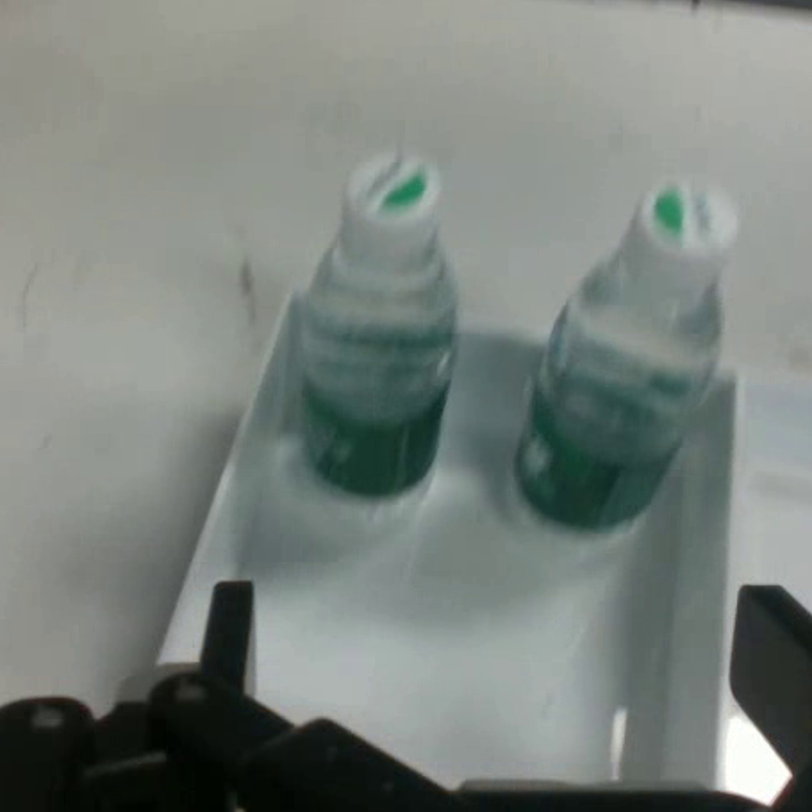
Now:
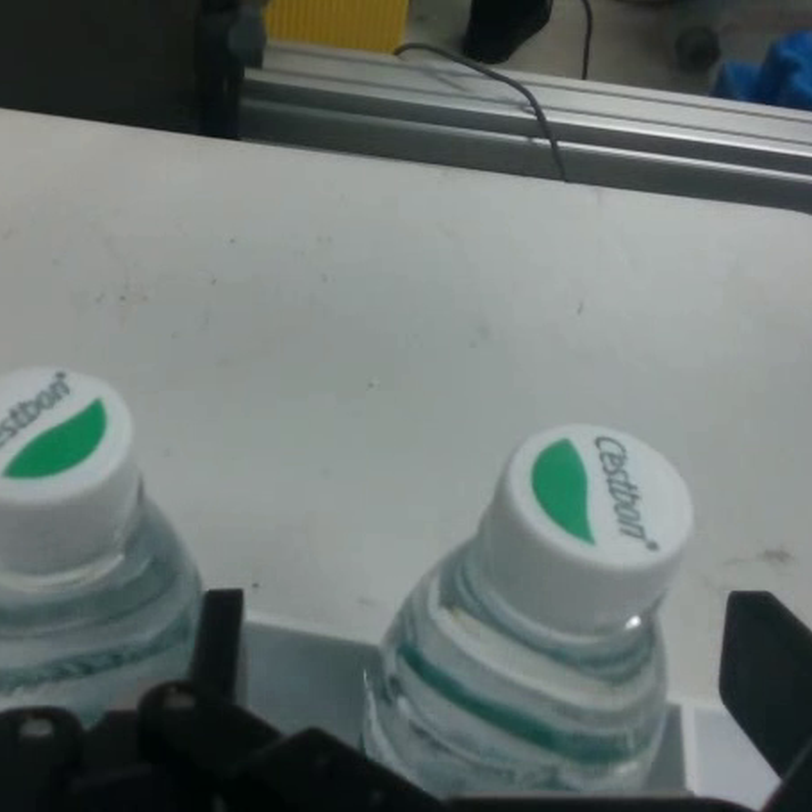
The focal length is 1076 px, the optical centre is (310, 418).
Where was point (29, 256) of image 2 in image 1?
[262, 90]
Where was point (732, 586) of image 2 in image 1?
[789, 327]
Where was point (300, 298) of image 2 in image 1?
[469, 120]
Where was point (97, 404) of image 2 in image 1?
[421, 170]
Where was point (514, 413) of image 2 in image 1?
[634, 205]
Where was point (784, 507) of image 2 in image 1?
out of view
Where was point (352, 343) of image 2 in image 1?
[509, 154]
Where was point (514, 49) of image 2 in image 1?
out of view
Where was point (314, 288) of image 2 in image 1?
[479, 111]
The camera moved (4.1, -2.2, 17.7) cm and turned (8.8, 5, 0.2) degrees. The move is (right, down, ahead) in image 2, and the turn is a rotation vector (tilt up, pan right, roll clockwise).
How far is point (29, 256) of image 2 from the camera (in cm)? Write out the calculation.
In image 1: (262, 90)
Lens distortion: small
With the camera's turn undone = (262, 90) rotated by (-8.8, -5, -0.2) degrees = (170, 262)
Disparity in x = 170 - 29 = 141 px
Pixels from centre = 170 - 310 = -140 px
Depth = (focal length * move right - pixels from centre * move ahead) / disparity = (1076 * 4.1 - (-140) * 17.7) / 141 = (4411.6 - (-2478)) / 141 = 6889.6 / 141 = 48.9 cm
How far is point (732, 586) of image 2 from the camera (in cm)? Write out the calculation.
In image 1: (789, 327)
Lens distortion: small
With the camera's turn undone = (789, 327) rotated by (-8.8, -5, -0.2) degrees = (680, 492)
Disparity in y = 492 - 586 = -94 px
Pixels from centre = 492 - 418 = 74 px
Depth = (focal length * move down - pixels from centre * move ahead) / disparity = (1076 * (-2.2) - 74 * 17.7) / (-94) = (-2367.2 - 1309.8) / (-94) = -3677 / (-94) = 39.1 cm
